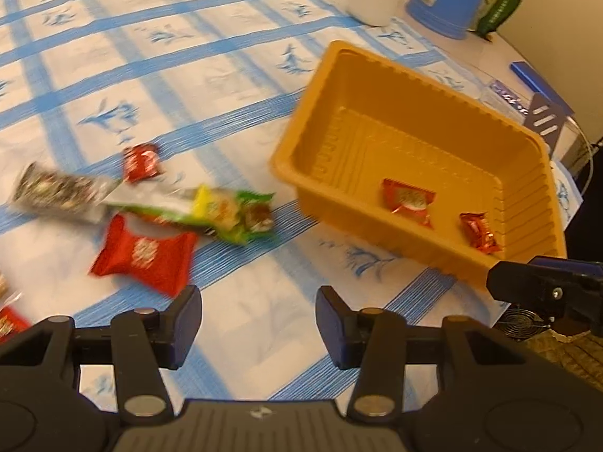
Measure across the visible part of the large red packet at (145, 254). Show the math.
Real span ≈ 6.4 cm
Opposite edges: (103, 243), (191, 268)
Apparent span = √((191 − 103)² + (268 − 243)²) = 91 px
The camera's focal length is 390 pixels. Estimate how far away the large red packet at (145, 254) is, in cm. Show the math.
Distance = focal length × real span / apparent span = 390 × 6.4 / 91 = 27.4 cm
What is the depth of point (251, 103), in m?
0.397
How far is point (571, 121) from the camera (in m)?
0.549
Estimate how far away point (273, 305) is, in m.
0.274
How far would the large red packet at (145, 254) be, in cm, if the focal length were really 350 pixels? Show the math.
Distance = focal length × real span / apparent span = 350 × 6.4 / 91 = 24.6 cm
